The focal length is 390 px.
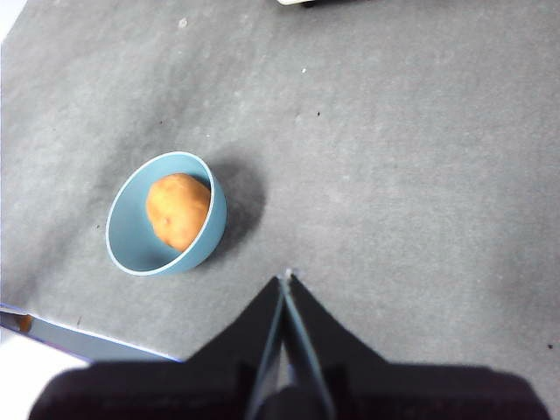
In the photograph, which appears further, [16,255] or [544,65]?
[16,255]

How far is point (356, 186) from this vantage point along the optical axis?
13.62 inches

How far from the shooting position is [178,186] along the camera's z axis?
0.355m

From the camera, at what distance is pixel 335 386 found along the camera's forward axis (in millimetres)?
65

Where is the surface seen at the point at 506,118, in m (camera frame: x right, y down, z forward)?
(0.173, -0.071, 0.314)

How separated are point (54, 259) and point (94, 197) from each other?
0.087 meters

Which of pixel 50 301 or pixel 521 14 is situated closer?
pixel 521 14

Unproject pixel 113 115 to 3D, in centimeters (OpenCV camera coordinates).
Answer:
(-24.0, -13.0, 54.7)

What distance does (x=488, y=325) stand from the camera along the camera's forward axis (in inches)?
10.42

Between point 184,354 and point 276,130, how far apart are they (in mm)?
234

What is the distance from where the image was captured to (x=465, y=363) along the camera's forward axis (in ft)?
0.858

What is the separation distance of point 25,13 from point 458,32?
89.0 cm

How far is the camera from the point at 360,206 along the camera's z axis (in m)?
0.337

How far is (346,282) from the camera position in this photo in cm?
31.6

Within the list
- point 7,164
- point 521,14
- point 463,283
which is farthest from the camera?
point 7,164

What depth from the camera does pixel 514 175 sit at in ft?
0.966

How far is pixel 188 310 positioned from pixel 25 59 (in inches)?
25.87

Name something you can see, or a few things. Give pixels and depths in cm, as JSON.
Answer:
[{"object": "table", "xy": [420, 157], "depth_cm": 33.1}]
